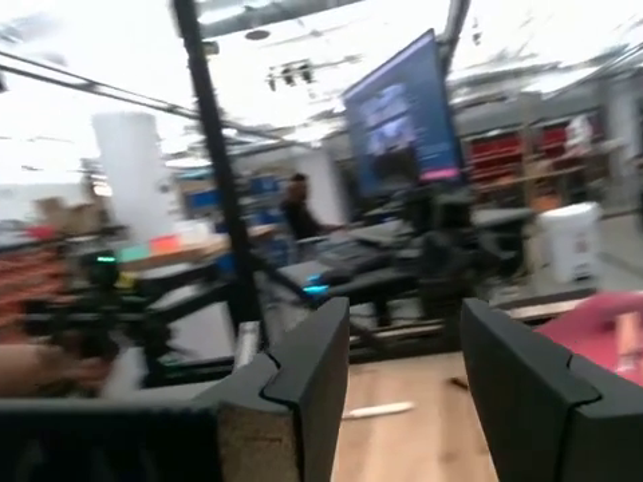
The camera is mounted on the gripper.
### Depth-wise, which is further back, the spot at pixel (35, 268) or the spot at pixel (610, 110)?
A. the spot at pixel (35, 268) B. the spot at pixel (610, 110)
B

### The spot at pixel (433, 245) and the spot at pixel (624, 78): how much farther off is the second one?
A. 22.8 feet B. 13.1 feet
B

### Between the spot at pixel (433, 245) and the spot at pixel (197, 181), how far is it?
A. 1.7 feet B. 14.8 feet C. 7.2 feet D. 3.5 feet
B

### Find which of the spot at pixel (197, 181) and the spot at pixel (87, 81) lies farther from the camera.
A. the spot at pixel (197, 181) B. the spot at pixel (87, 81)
A

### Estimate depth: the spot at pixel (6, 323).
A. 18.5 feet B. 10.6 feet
B

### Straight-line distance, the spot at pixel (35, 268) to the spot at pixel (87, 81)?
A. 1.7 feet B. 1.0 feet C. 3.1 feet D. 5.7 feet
D

